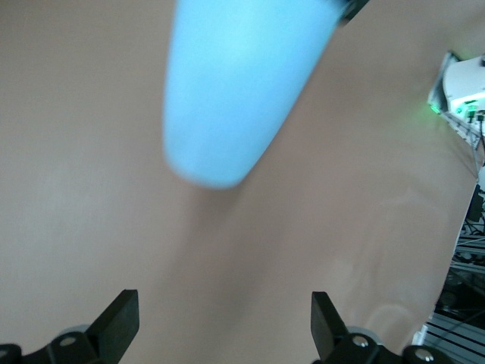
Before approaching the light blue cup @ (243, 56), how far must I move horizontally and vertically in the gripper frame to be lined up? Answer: right: 0.009 metres, then up: 0.148 metres
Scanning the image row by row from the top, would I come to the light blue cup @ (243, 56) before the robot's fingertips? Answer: yes
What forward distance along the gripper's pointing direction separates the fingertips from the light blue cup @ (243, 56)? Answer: 0.052 metres
